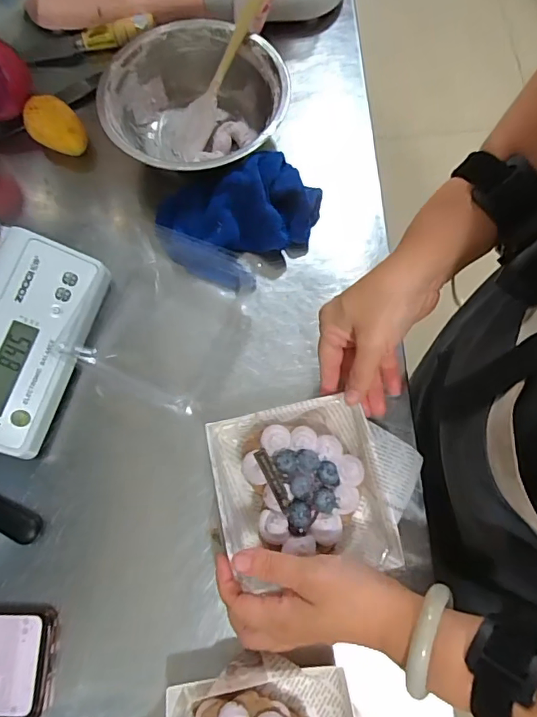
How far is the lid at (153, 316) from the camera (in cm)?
44.1
